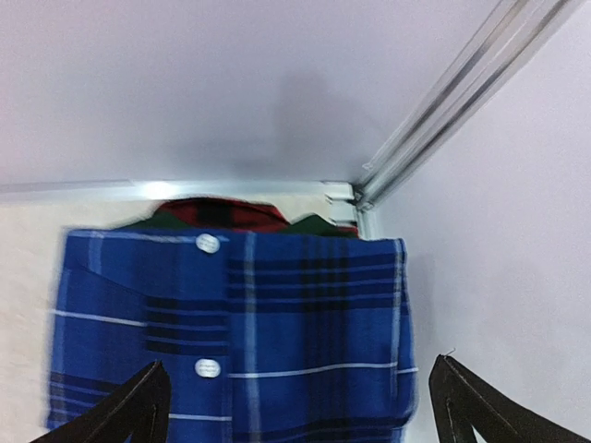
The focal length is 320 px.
In the actual world, the point at (x=304, y=126) is how far from the point at (x=457, y=321)? Measure in metres.

0.227m

Estimate how far from the lens the point at (x=132, y=250) is. Measure in metres.

0.206m

What's the distance from my viewpoint to the point at (x=31, y=233)? Measure in metres.

0.271m

does the point at (x=243, y=159) exceed 0.2m in distance from the camera

yes

What's the camera's distance to the point at (x=460, y=377)? Measure in metres.

0.075m

the point at (x=87, y=29) vs the point at (x=304, y=126), which is further away

the point at (x=304, y=126)

Would you say the point at (x=457, y=321) sits under 0.2m away from the camera?

no

Distance, the point at (x=31, y=233) to the point at (x=132, y=250)? Measure in metres.

0.194m

